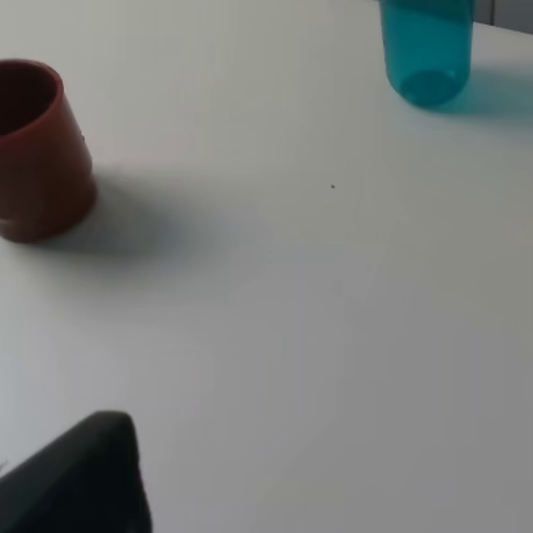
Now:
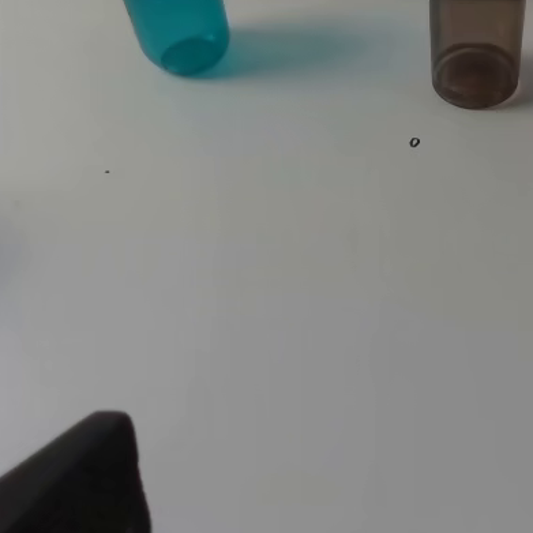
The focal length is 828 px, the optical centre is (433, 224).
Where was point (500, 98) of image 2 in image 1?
out of view
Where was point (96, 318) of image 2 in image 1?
[294, 321]
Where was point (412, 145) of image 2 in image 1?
out of view
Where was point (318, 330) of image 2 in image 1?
[491, 389]
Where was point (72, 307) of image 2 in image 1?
[276, 305]
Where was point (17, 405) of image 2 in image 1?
[211, 387]
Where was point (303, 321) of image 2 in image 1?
[479, 375]
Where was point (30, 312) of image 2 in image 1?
[240, 301]
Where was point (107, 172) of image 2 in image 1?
[331, 182]
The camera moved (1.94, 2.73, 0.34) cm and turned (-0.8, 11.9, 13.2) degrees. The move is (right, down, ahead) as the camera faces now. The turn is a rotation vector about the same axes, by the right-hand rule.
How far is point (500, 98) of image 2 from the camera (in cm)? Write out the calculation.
Match in image 1: out of view, so can't triangulate
Estimated depth: about 56.6 cm
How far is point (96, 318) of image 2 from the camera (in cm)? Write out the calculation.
Match in image 1: (294, 321)
Lens distortion: small
Without the rotation = (294, 321) rotated by (0.8, -11.9, -13.2) degrees = (137, 366)
Parallax in y = 366 - 318 = 48 px
Pixels from centre = 366 - 224 = 142 px
Depth = (focal length * move down - pixels from centre * move ahead) / parallax = (828 * 2.73 - 142 * 0.34) / 48 = (2260.44 - 48.28) / 48 = 2212.16 / 48 = 46.1 cm
